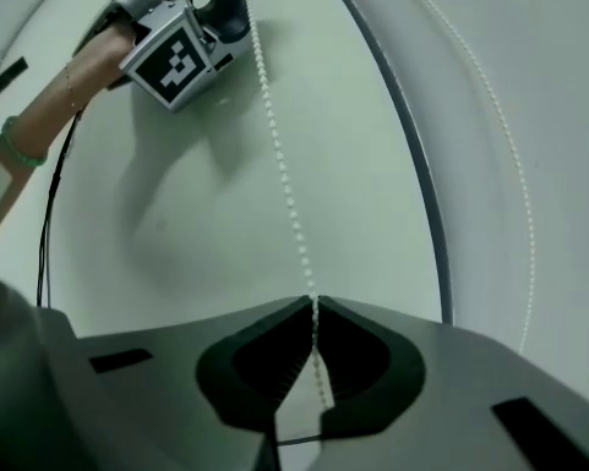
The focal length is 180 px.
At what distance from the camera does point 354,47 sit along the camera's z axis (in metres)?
0.168

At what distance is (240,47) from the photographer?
0.115m

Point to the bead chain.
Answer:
(281, 168)

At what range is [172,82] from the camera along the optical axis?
10.4 centimetres

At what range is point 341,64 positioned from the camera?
0.574ft

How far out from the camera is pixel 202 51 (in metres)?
0.096

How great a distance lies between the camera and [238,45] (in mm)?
112

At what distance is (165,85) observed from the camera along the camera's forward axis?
103 mm
